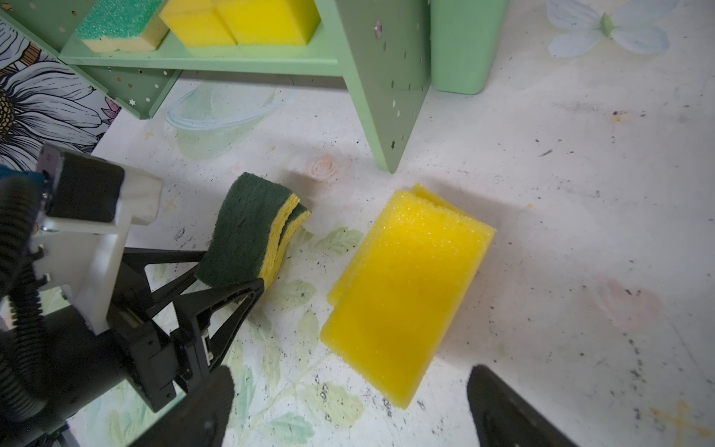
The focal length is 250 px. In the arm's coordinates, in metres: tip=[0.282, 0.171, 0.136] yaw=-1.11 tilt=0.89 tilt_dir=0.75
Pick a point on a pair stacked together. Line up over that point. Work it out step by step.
Pair stacked together: pixel (248, 232)
Going straight down, the gripper lands at: (384, 365)
Offset right in the image ≈ -0.128 m
Offset up in the image ≈ 0.104 m
Image right, in the arm's axes = (cos(yaw), sin(yaw)) = (cos(-1.11), sin(-1.11)) = (0.445, -0.896)
Image up, in the arm's axes = (-sin(yaw), cos(yaw)) = (0.896, 0.445)
Move = offset right × image right + offset up × image up = -0.128 × (0.445, -0.896) + 0.104 × (0.896, 0.445) = (0.036, 0.161) m
Goal = tip + move = (0.282, 0.171) + (0.036, 0.161) = (0.318, 0.332) m
Distance to move = √(0.036² + 0.161²) = 0.165 m
Already lined up (within 0.02 m)? 0.165 ≥ 0.02, so no
